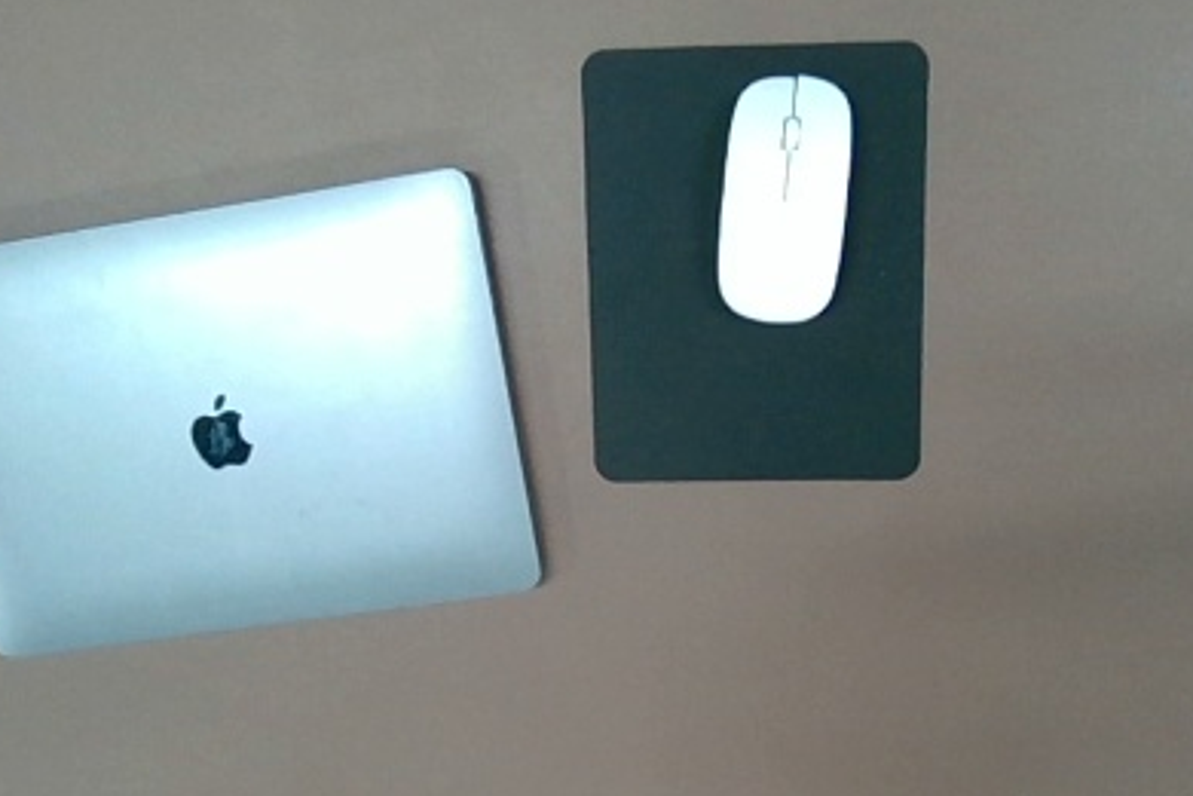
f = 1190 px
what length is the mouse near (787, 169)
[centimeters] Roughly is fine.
~11 cm.

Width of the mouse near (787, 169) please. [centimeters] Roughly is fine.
~6 cm.

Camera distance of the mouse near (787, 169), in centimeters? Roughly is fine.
~55 cm.

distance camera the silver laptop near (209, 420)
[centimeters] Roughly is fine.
~60 cm.

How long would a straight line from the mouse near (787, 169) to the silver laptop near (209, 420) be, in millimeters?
~315 mm.

